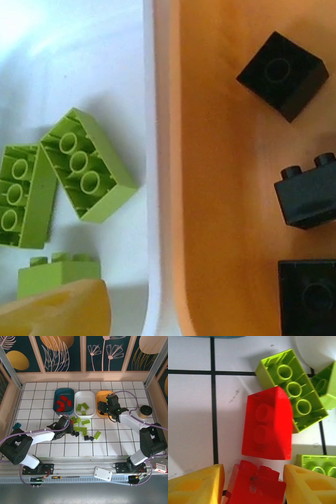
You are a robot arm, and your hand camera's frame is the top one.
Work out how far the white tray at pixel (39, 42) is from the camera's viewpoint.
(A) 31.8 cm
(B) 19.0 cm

A

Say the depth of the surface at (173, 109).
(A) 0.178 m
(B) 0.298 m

A

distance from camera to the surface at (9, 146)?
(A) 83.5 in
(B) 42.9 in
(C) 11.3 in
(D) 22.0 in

C

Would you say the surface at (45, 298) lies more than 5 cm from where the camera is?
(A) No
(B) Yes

B

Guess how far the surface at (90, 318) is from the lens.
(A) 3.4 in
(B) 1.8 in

A

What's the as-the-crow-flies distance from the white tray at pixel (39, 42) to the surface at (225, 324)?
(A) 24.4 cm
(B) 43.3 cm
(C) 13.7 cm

A

